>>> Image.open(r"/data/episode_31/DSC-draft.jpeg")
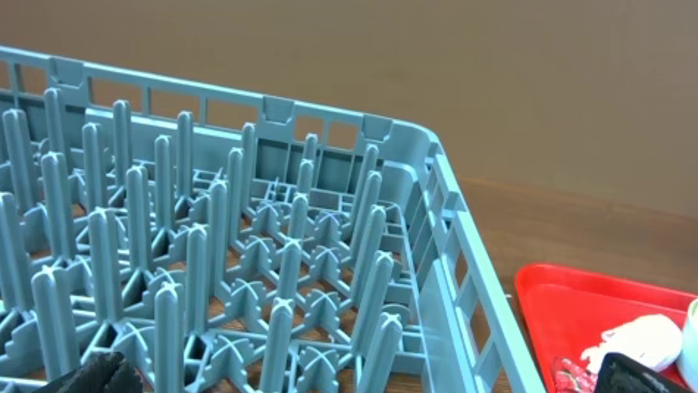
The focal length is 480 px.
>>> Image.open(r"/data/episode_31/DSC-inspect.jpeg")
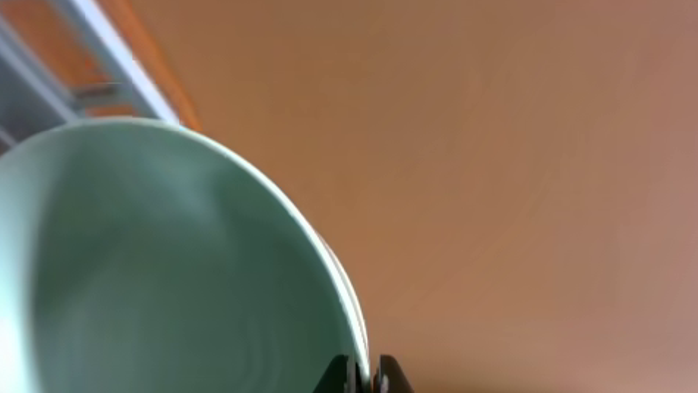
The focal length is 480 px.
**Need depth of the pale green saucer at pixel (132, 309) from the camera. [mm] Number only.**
126

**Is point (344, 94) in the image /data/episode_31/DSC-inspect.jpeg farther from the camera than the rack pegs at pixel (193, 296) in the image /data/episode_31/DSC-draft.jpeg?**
yep

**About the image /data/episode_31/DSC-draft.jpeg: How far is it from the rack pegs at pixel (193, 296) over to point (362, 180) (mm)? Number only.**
202

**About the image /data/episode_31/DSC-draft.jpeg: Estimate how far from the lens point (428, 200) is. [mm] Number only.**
387

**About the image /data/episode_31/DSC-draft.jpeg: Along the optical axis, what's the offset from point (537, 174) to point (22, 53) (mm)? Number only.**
-198

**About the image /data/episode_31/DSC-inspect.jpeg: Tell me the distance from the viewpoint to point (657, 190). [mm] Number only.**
441

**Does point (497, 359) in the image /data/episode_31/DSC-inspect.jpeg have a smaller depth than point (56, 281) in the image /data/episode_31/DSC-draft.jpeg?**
nope

